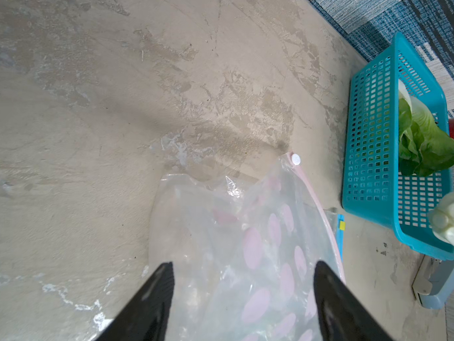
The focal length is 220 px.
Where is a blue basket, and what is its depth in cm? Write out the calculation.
Location: (372, 183)
Edges: (390, 46), (399, 240)
Size in pixels = sqrt((399 - 390)^2 + (240 - 46)^2) = 194 px
Real size ≈ 31.5 cm
Distance from the camera = focal length * real size / size in pixels = 220 * 31.5 / 194 = 35.7 cm
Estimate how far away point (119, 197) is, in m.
0.213
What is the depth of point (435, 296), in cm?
48.3
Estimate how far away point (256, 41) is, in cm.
34.2
